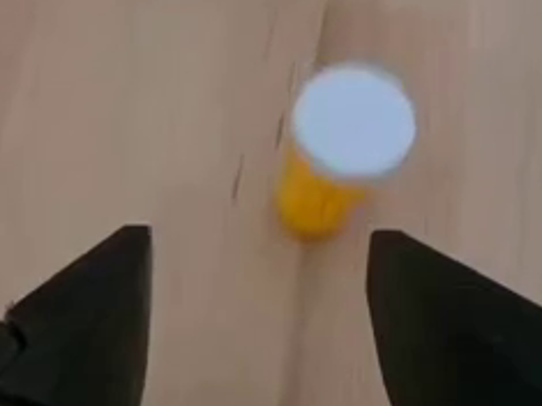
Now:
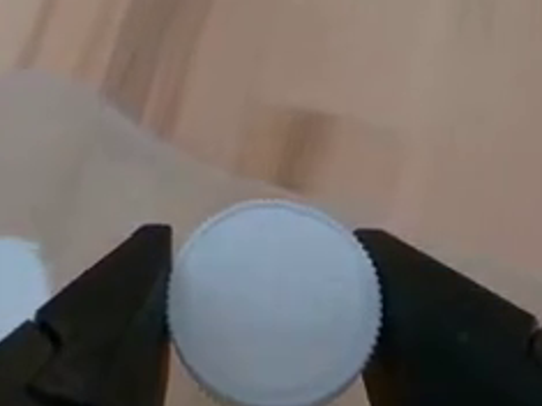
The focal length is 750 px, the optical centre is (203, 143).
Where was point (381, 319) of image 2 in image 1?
on the gripper
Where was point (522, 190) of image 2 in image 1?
out of view
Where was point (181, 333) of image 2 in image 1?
moved
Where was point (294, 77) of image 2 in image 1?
out of view
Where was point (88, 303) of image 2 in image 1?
on the gripper
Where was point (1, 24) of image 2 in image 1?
out of view
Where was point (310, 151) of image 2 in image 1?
out of view
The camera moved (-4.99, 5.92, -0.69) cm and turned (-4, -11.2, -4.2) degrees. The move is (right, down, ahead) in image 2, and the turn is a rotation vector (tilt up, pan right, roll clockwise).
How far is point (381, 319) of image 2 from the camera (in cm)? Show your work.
Match in image 1: it moves with the camera, so can't triangulate
Depth: about 9.0 cm
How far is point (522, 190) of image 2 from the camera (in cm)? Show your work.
Match in image 1: out of view, so can't triangulate
Depth: about 19.2 cm
